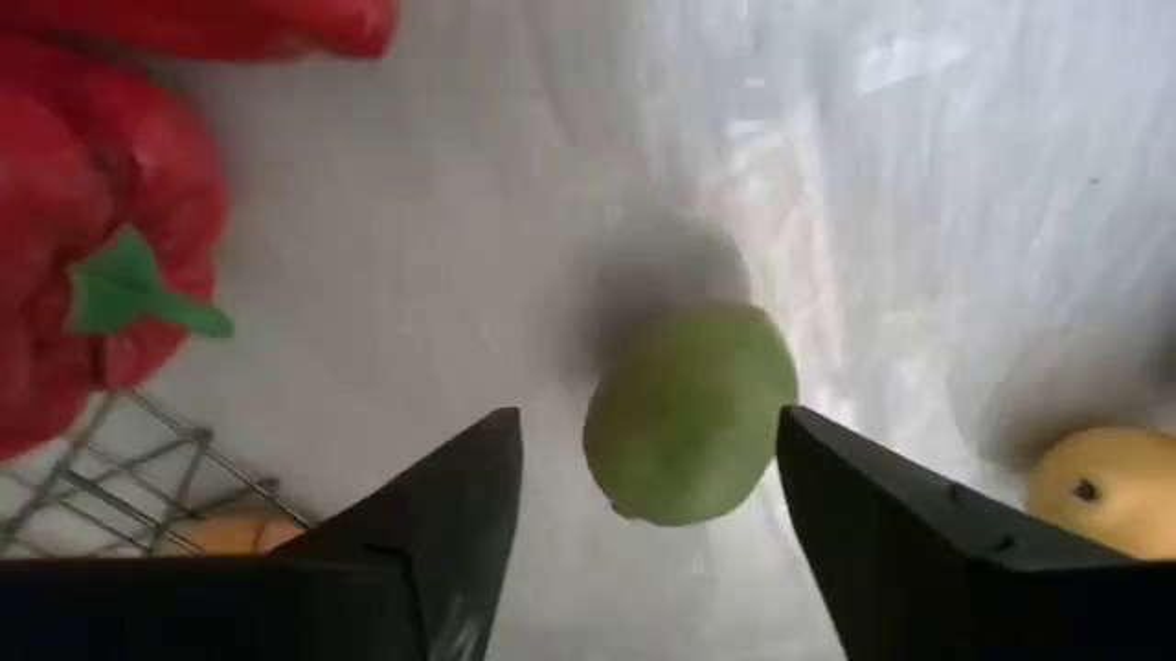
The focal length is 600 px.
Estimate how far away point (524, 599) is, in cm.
25.4
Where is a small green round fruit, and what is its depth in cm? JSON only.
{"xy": [689, 412], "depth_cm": 12.8}
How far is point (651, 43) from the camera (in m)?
0.123
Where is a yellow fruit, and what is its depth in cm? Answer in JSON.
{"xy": [1103, 481], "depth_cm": 17.5}
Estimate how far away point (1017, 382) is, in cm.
19.2
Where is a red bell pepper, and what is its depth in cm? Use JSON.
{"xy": [83, 219], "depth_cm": 8.8}
